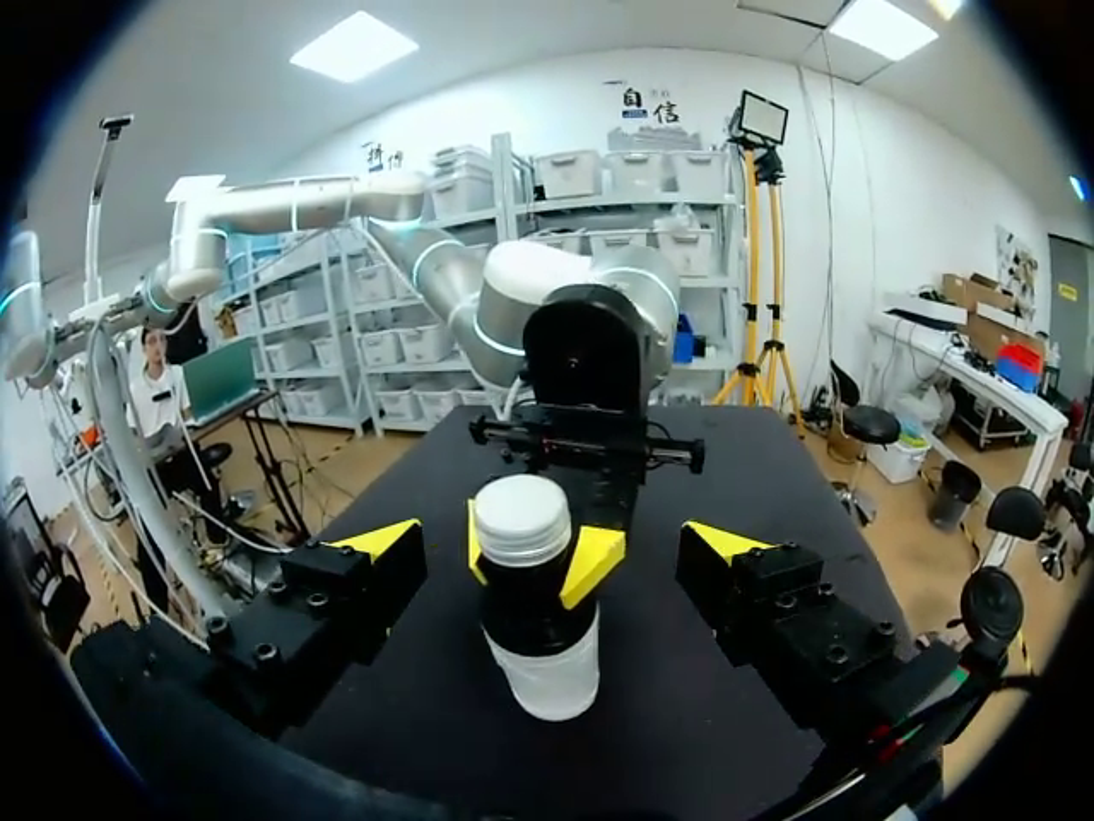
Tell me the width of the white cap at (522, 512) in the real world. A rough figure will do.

4 centimetres

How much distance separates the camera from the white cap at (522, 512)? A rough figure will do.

14 centimetres

